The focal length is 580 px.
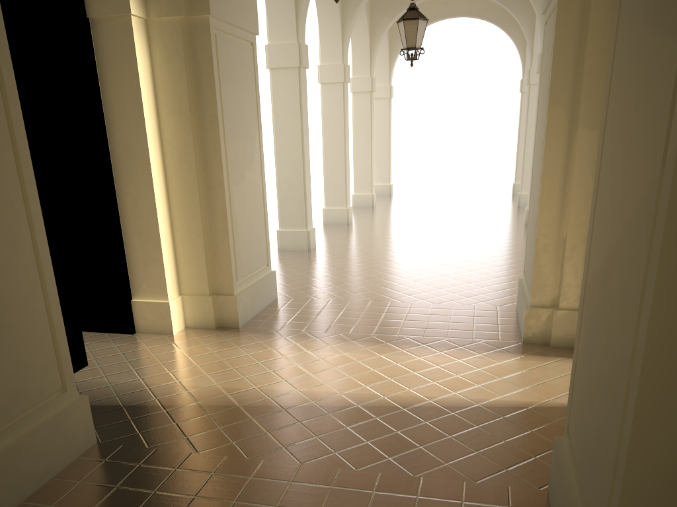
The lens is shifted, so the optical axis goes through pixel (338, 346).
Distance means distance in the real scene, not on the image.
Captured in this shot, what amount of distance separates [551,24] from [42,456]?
623cm

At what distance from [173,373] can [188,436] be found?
1.44m

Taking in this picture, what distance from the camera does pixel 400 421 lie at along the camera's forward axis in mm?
4937

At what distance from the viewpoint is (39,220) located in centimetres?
405

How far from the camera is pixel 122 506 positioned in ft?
12.8

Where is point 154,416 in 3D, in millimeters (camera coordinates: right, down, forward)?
(-1640, 629, 5158)

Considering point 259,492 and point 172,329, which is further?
point 172,329

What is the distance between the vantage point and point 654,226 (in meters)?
2.07

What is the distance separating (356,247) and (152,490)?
9.19 metres

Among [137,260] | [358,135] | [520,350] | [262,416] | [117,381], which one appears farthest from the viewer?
[358,135]

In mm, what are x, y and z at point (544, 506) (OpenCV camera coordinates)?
(1344, 1048, 3779)

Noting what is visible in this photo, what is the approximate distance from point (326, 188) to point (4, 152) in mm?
12477

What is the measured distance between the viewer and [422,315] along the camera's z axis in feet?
25.5

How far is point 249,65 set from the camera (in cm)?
745

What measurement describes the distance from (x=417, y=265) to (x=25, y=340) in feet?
25.5

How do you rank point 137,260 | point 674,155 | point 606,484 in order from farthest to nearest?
point 137,260 → point 606,484 → point 674,155

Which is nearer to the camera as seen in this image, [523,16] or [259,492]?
[259,492]

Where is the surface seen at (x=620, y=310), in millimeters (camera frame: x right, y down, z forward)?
(1192, -149, 2448)

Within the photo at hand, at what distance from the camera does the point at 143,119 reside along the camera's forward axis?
6462mm

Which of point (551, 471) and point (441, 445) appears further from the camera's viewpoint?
point (441, 445)

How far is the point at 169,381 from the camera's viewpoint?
19.3 ft

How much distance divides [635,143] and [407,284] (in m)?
7.00

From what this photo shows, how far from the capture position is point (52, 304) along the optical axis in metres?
4.23
